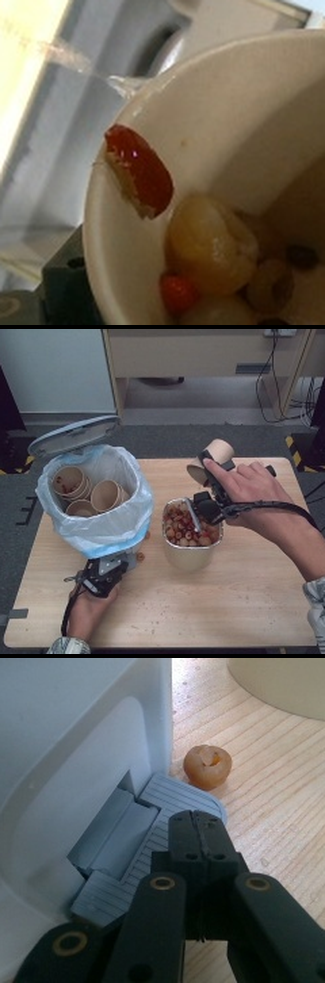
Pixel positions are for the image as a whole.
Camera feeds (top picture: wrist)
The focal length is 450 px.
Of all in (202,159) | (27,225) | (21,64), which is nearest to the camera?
(202,159)

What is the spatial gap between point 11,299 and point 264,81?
0.062m

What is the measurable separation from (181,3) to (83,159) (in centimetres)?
76.6

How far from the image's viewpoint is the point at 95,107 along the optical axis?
1.861 meters

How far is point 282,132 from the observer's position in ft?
0.351

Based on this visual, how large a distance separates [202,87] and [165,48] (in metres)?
2.084

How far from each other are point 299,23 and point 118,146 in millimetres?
1452

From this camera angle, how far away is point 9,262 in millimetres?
1718

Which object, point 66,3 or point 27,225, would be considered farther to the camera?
point 27,225

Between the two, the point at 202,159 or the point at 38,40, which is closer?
the point at 202,159

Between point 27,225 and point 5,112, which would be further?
point 27,225

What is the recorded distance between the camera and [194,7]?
186.2 centimetres

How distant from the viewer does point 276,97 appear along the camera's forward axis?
0.317ft

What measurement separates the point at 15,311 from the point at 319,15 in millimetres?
1469

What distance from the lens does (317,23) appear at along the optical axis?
136.5 cm

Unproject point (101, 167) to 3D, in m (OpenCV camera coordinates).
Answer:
(-0.010, 0.001, 0.078)

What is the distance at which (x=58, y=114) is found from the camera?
1659 mm

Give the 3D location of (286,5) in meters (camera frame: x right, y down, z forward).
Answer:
(0.395, -0.501, 1.395)

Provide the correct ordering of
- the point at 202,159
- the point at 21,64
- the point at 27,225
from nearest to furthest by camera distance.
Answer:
the point at 202,159 → the point at 21,64 → the point at 27,225

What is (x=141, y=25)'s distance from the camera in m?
1.875

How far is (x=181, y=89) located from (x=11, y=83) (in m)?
0.387

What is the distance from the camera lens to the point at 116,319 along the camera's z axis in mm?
63

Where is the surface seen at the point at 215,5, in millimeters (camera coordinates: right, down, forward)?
(177, -516, 1490)
